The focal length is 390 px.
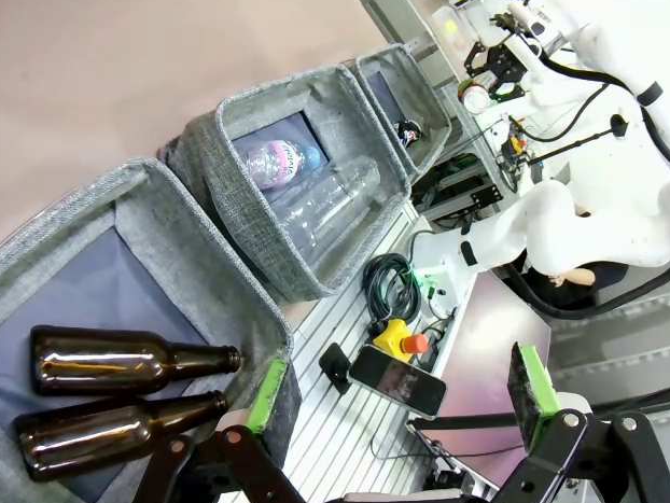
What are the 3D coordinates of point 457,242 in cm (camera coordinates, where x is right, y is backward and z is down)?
(27.1, -84.0, -2.0)

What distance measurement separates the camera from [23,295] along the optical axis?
0.812ft

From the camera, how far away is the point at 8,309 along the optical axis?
235 millimetres

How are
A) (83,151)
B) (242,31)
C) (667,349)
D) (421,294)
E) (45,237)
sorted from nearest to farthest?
(45,237), (83,151), (242,31), (421,294), (667,349)

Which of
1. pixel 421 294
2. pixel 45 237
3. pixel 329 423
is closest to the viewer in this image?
pixel 45 237

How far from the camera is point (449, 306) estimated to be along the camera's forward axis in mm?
916

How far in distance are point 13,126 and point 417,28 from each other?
3.336m

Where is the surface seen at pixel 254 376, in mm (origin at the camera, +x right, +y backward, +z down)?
(-75, -345, 116)

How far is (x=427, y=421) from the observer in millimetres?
598

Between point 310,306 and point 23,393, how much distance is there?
0.356 metres

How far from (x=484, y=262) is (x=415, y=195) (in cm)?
154.1

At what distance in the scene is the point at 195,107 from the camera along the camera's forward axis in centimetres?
44.1

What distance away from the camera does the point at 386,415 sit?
74.2cm

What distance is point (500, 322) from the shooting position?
3.331 feet

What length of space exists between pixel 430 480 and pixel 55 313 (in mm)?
777

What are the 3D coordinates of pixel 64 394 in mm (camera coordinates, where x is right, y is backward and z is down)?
(-207, -233, 108)

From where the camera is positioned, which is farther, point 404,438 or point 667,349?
point 667,349

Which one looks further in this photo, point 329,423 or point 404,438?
point 404,438

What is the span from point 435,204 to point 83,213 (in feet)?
7.039

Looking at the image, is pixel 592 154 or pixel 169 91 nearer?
pixel 169 91

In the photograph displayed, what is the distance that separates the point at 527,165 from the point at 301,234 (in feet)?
6.526

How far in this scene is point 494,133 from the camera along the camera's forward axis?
176.3cm

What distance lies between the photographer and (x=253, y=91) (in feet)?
1.206
